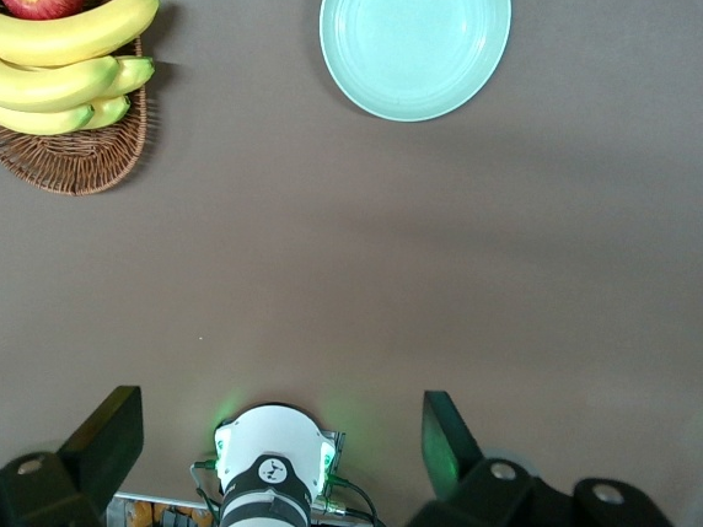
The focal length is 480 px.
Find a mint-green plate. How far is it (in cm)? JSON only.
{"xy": [417, 7], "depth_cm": 50.7}
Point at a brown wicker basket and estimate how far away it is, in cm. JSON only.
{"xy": [79, 163], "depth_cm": 57.5}
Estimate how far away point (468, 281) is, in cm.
63.5
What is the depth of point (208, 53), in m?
0.54
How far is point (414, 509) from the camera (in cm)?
80.0
